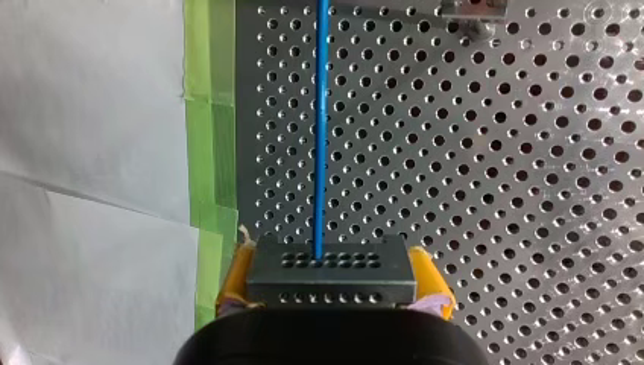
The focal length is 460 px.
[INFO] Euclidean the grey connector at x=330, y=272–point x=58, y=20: 46.1 centimeters
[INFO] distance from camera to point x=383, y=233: 38.0 centimeters
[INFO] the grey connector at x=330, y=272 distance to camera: 10.8 centimeters
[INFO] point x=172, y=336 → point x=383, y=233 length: 26.4 centimeters
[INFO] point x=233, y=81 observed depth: 39.1 centimeters
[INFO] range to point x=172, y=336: 48.7 centimeters
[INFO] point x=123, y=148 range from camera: 45.0 centimeters
